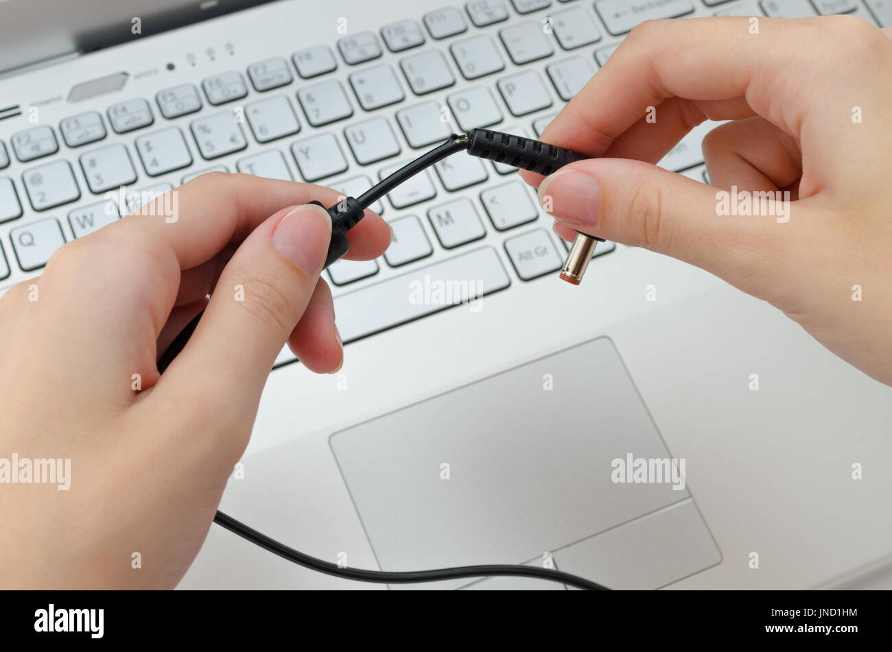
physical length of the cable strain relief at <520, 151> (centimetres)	3
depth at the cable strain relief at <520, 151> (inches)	10
